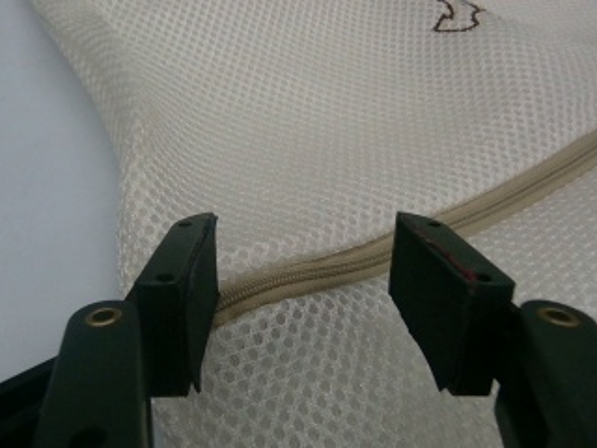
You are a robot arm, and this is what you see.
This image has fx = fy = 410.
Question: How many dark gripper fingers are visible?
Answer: There are two dark gripper fingers.

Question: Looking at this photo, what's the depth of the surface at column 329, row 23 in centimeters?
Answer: About 20.8 centimetres

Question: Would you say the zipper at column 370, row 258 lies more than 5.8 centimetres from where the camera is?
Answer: Yes

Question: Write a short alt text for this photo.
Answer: Gripper over a zipped white mesh bag

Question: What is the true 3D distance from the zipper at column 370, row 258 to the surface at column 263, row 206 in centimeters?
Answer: About 4.1 centimetres

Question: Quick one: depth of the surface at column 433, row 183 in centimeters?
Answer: About 15.1 centimetres

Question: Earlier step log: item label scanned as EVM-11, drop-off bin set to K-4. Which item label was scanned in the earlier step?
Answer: EVM-11

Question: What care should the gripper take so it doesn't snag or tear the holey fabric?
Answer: Grip gently, don't yank

